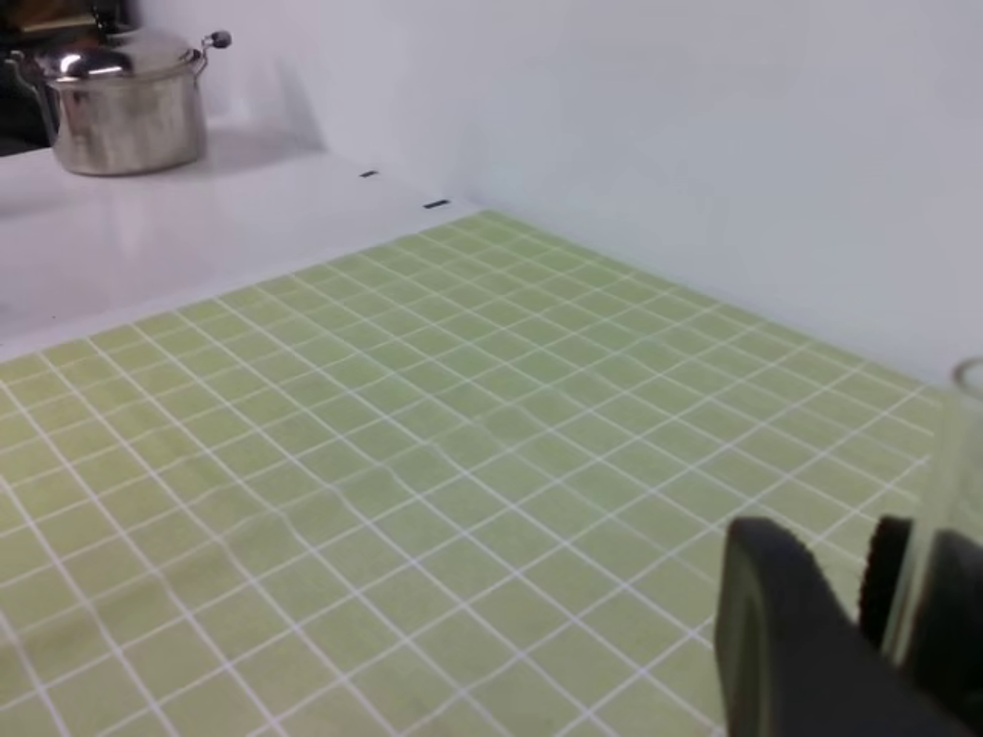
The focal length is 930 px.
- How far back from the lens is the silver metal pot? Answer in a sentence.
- From the lens, the silver metal pot is about 118.0 centimeters away.
